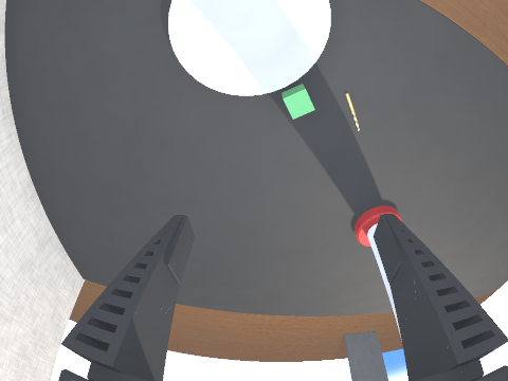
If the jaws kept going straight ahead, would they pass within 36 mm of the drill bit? no
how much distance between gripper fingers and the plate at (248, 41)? roughly 229 mm
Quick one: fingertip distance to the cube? roughly 196 mm
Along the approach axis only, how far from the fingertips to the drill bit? roughly 224 mm
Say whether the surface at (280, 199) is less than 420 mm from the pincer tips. yes
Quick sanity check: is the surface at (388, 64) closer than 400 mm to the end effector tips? yes
